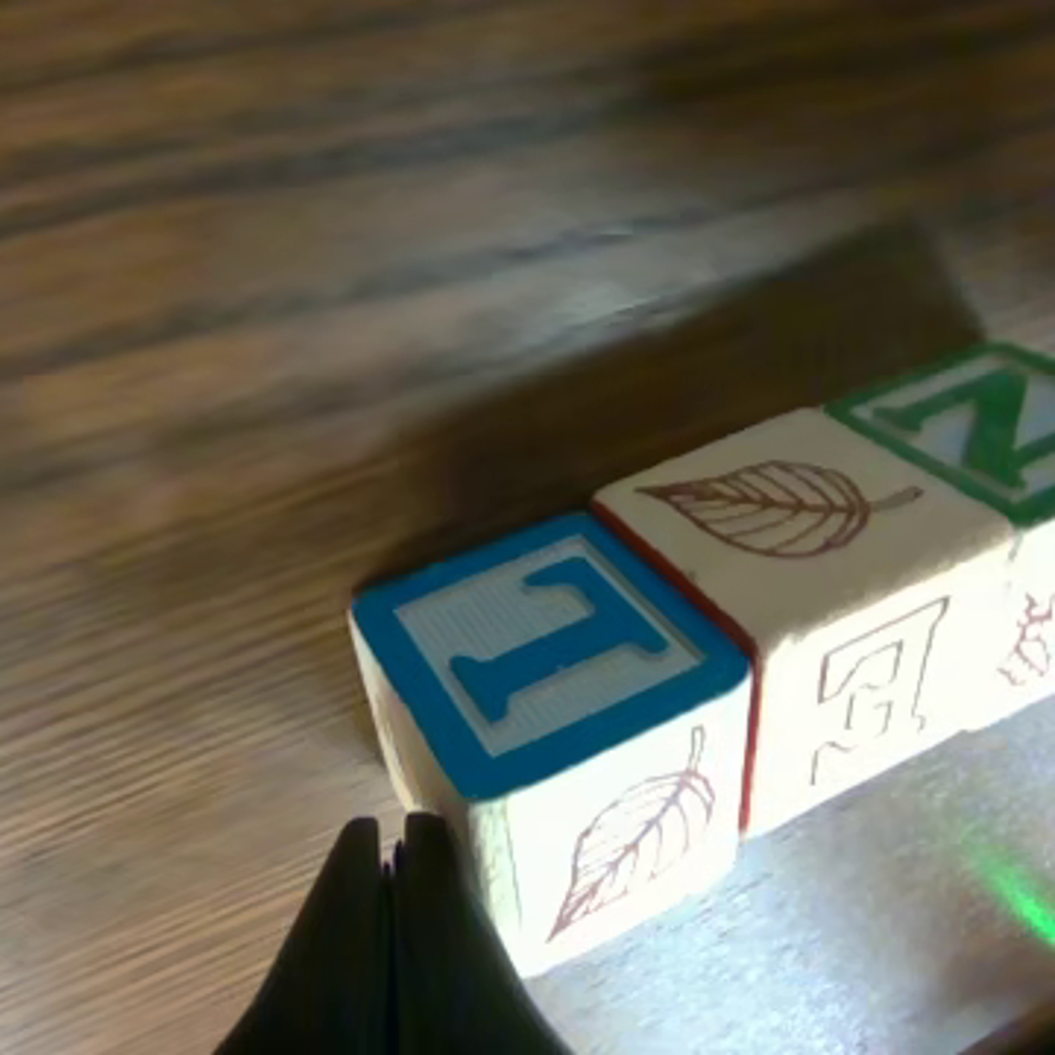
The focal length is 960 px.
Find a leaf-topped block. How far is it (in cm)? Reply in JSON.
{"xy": [830, 555], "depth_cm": 9.4}
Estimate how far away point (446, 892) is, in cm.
7.7
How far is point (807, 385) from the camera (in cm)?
11.2
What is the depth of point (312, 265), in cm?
8.3
